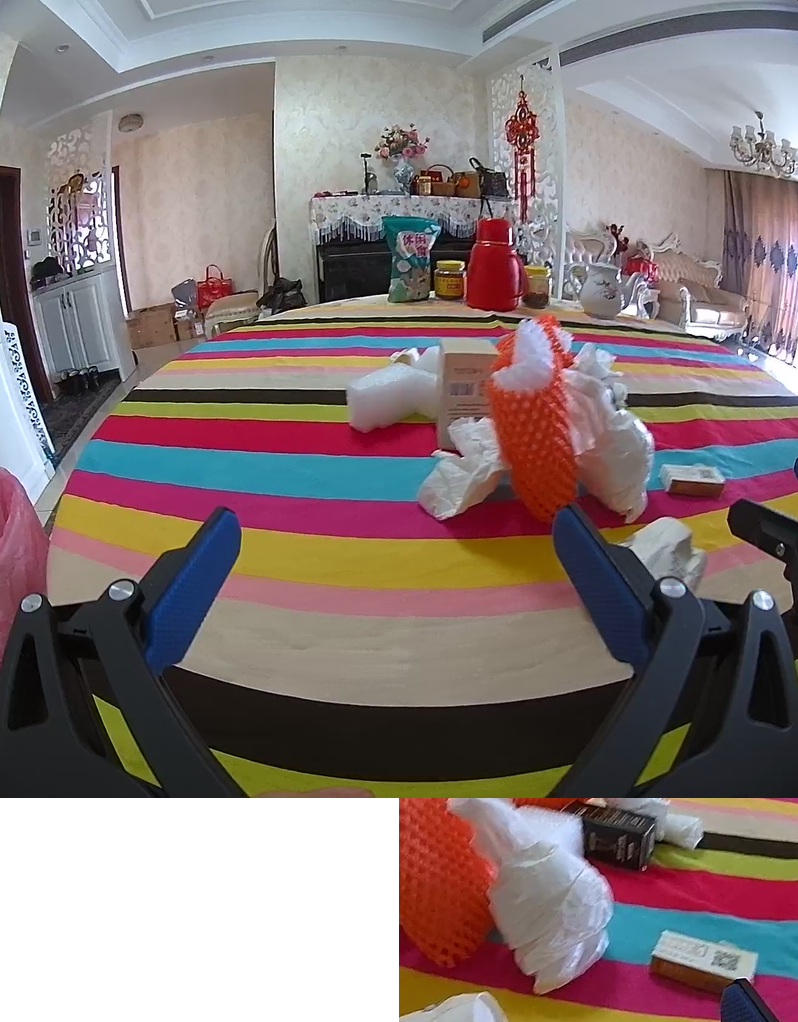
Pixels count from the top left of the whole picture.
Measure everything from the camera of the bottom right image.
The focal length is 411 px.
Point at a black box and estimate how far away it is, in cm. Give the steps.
Position in the image: (618, 836)
Edge pixels: (601, 861), (612, 808)
Size in the image = sqrt((612 - 601)**2 + (861 - 808)**2) = 54 px
Physical size ~ 4.9 cm
Distance = focal length * physical size / size in the image = 411 * 4.9 / 54 = 37.3 cm
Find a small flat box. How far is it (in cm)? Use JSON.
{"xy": [705, 959], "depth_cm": 24.1}
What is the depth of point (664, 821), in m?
0.372
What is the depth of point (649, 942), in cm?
27.9
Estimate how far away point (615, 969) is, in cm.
25.8
